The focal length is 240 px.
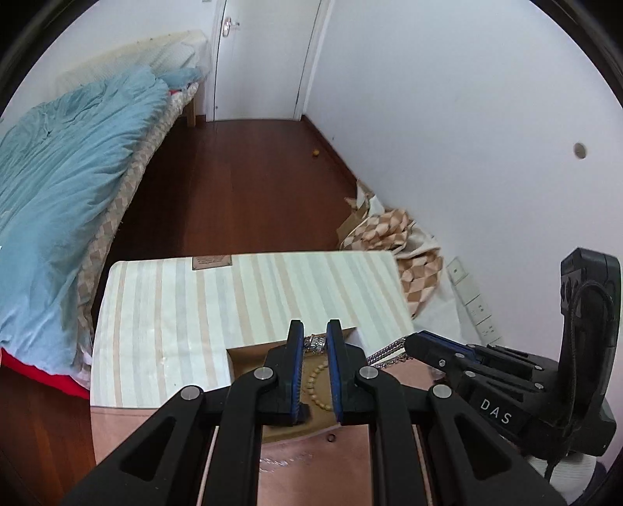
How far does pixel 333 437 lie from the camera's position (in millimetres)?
272

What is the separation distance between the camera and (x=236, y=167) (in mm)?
1385

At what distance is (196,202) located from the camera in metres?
1.124

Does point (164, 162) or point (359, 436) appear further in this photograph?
point (164, 162)

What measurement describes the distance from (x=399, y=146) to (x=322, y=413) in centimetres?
111.5

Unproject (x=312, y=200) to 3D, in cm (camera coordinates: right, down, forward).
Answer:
(-0.1, -36.2, 131.9)

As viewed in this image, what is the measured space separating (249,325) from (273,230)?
80.8cm

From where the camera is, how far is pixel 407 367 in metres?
0.358

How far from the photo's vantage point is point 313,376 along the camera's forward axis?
1.056 ft

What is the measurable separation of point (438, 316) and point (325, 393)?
2.058 ft

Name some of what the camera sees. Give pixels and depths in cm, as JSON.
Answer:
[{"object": "open box", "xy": [249, 360], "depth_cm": 30.7}]

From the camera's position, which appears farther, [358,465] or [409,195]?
[409,195]

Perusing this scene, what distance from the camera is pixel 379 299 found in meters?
0.435

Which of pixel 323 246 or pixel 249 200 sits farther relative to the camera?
pixel 249 200

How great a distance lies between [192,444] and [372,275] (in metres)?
0.451

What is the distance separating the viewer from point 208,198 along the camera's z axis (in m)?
1.163

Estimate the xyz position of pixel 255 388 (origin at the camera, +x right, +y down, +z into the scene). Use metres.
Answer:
(-0.018, 0.038, 0.065)

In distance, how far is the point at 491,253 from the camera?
25.09 inches
